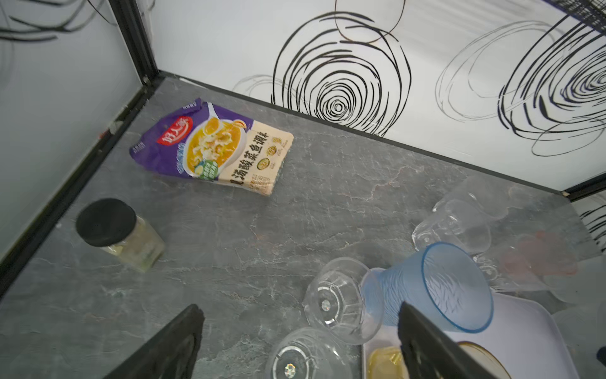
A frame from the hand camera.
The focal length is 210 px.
For this image, determine the depth of the dark-lidded jar.
Answer: That's 19.7 centimeters.
Guess the length of the food packet.
Answer: Maybe 23.8 centimeters.
